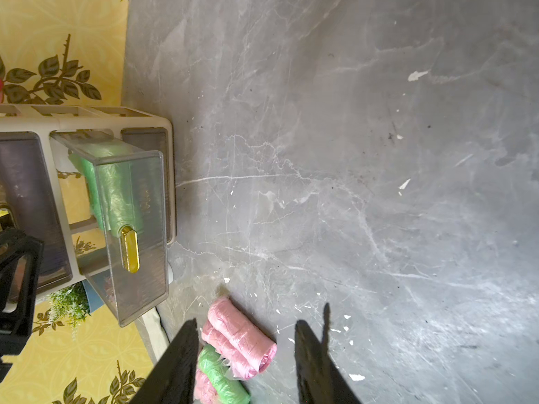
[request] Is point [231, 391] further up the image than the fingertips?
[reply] nope
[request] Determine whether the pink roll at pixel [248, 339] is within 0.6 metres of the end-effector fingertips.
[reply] yep
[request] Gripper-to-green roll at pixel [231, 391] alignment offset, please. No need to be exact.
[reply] left by 0.02 metres, down by 0.34 metres
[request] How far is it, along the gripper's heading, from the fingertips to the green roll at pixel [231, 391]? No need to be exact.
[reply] about 0.15 metres
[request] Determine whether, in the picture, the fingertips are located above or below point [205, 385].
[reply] above
